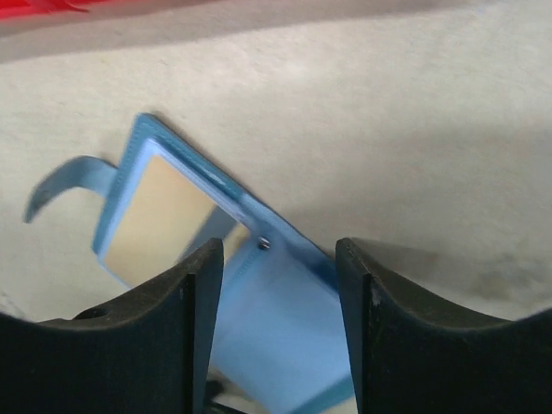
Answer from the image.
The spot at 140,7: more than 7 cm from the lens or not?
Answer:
Yes.
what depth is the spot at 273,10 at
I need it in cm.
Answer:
12.5 cm.
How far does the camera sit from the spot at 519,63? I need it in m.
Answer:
0.103 m.
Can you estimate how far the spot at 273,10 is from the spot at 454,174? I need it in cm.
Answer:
8.3 cm.
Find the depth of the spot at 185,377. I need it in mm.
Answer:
92 mm.
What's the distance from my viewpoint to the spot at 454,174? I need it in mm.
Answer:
122 mm.
